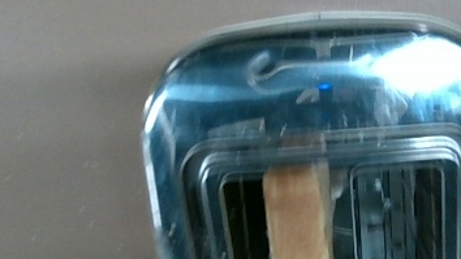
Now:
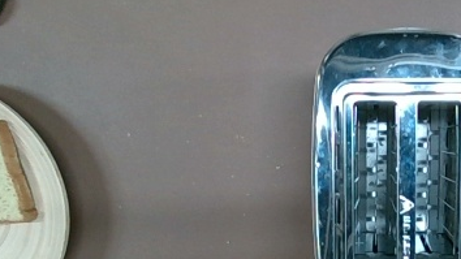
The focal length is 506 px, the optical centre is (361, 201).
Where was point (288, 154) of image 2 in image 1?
hidden
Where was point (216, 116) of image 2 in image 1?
[49, 133]
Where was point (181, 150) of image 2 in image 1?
[5, 188]
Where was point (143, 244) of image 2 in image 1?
out of view
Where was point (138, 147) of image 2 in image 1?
out of view
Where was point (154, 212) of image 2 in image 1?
out of view
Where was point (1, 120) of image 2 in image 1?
out of view
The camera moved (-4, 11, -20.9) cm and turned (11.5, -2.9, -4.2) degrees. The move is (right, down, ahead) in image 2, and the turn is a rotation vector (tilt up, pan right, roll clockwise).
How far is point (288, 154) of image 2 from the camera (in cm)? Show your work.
Same point in image 1: hidden, so can't triangulate
Depth ~ 59.9 cm
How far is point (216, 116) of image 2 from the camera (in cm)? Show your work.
Same point in image 1: (49, 133)
Lens distortion: small
Corrected for the turn = (49, 133) rotated by (-11.5, 2.9, 4.2) degrees = (88, 215)
Disparity in x = 88 - 216 = -128 px
Pixels from centre = 88 - 361 = -273 px
Depth = (focal length * move right - pixels from centre * move ahead) / disparity = (506 * (-4) - (-273) * (-20.9)) / (-128) = (-2024 - 5705.7) / (-128) = -7729.7 / (-128) = 60.4 cm
